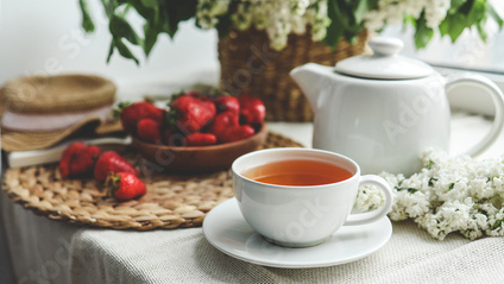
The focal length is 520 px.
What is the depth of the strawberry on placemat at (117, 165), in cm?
81.5
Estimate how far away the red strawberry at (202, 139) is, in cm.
82.6
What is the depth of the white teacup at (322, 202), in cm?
55.1
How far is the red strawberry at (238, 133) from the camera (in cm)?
85.0
